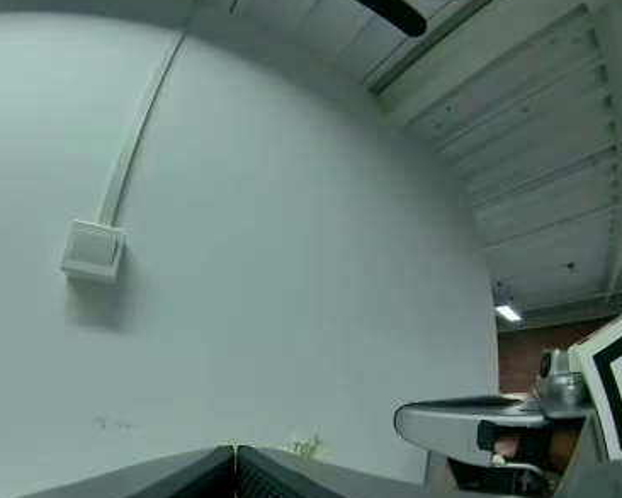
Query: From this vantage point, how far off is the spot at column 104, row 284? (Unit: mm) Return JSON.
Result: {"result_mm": 316}
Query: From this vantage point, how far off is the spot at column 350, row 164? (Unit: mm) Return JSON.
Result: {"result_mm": 904}
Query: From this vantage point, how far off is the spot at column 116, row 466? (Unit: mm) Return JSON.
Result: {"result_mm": 212}
